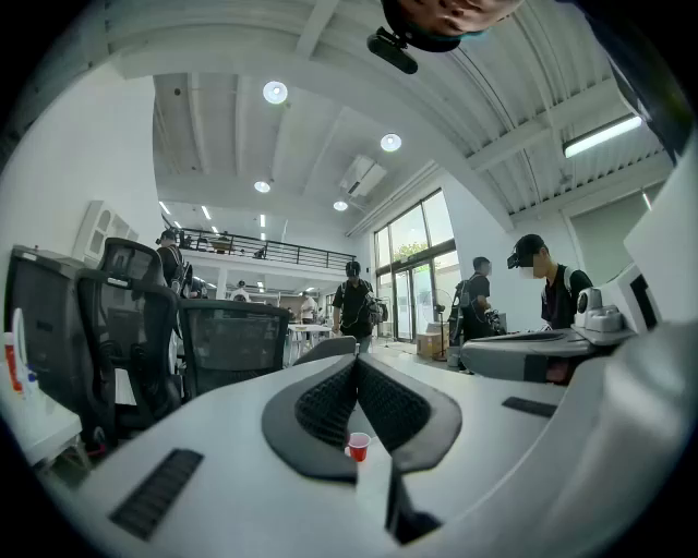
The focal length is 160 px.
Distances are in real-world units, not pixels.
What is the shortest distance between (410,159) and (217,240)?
6.408m

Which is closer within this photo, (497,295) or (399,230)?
(497,295)

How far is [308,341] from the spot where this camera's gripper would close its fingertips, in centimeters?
310.0

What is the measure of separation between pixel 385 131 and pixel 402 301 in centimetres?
472.2

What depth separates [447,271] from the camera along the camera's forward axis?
12.645ft

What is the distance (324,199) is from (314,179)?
94.7 centimetres

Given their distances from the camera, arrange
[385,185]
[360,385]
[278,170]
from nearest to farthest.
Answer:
[360,385] < [278,170] < [385,185]

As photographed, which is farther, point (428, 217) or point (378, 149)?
point (428, 217)

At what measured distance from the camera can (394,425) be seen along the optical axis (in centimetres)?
6.5

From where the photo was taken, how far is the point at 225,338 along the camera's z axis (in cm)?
57.1

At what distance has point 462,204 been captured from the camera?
3.299 meters

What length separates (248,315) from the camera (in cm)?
60.4

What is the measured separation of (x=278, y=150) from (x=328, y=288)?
5.005m

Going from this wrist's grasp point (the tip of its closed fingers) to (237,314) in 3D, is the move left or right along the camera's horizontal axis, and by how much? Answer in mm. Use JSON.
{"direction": "left", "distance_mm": 472}

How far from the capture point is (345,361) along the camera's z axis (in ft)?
0.309

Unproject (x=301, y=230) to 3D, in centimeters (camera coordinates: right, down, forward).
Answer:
(-183.4, -166.7, 572.1)

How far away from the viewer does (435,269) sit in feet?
13.622

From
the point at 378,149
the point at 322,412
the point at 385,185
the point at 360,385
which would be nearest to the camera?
the point at 322,412

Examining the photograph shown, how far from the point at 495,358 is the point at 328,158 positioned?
5.346m

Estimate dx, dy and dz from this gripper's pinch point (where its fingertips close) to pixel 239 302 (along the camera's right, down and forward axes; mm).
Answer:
(-452, 51, 462)

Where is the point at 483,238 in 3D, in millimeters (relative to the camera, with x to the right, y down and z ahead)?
(2770, -804, 2879)

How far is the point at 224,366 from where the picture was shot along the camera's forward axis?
22.66 inches

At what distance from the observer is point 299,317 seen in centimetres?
443.9

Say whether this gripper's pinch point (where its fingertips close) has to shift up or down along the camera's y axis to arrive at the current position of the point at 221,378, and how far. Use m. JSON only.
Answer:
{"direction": "down", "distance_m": 0.421}

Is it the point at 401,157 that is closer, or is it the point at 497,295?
the point at 497,295

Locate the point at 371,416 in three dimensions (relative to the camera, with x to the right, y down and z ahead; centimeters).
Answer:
(1.2, 8.5, 8.1)

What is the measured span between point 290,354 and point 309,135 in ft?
17.046
